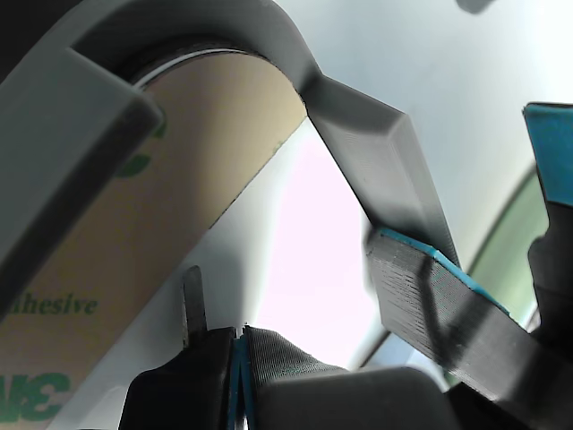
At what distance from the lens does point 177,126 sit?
0.093 meters

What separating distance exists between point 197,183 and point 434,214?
0.061 metres

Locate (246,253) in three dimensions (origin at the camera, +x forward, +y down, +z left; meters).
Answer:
(0.124, 0.005, 0.010)

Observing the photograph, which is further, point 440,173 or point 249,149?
point 440,173

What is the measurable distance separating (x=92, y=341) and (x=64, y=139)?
0.150 feet

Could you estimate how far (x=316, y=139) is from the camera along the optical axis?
122mm

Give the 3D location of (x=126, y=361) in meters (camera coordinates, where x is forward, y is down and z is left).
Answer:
(0.113, 0.025, 0.033)

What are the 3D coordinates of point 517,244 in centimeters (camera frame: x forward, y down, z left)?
(54.8, 1.4, -20.7)

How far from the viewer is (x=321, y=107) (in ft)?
0.385

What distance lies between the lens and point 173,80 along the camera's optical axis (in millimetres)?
87

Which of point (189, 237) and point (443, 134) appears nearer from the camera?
point (189, 237)

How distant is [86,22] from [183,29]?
0.056ft

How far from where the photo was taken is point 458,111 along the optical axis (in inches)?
15.26

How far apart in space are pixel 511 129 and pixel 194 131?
42.2cm

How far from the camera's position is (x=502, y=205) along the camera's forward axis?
533 millimetres

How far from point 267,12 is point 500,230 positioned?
48.6cm

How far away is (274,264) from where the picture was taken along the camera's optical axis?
133 mm

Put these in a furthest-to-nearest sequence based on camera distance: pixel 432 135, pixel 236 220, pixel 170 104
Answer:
pixel 432 135
pixel 236 220
pixel 170 104

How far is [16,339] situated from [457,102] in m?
0.343

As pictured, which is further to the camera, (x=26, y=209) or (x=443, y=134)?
(x=443, y=134)

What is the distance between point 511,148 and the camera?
1.592ft

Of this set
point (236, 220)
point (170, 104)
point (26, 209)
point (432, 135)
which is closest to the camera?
point (26, 209)

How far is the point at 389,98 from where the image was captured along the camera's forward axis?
0.325m
